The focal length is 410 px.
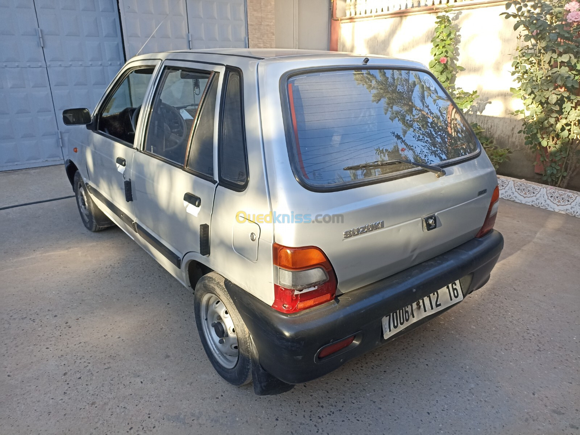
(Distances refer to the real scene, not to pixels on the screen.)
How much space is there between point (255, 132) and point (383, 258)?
0.88 m

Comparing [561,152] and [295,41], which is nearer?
[561,152]

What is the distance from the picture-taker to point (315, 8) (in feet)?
31.7

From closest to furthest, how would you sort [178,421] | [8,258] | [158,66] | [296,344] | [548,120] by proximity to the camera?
[296,344]
[178,421]
[158,66]
[8,258]
[548,120]

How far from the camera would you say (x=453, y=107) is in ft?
8.83

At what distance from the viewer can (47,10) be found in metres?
6.39

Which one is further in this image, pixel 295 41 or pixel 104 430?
pixel 295 41

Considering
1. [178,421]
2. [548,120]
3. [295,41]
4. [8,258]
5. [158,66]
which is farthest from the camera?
[295,41]

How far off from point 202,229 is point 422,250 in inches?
47.4

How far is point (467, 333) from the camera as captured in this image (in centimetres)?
290

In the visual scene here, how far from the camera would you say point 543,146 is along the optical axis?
532cm

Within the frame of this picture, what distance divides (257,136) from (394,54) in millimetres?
6759

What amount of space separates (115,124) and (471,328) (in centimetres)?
330

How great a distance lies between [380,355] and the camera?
268cm

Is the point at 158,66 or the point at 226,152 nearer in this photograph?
the point at 226,152

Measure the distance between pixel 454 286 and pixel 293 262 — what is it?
1157 millimetres

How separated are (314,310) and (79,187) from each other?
3523mm

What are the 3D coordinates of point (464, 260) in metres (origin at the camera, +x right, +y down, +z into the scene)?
(1.01, 0.25, 2.39)

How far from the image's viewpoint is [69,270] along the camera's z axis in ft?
12.2

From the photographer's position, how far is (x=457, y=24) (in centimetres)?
641

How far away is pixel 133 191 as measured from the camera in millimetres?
3014

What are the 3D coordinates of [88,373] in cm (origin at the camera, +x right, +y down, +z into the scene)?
(-123, 95, 250)

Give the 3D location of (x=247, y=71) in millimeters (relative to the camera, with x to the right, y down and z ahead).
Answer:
(-211, -723, 2043)
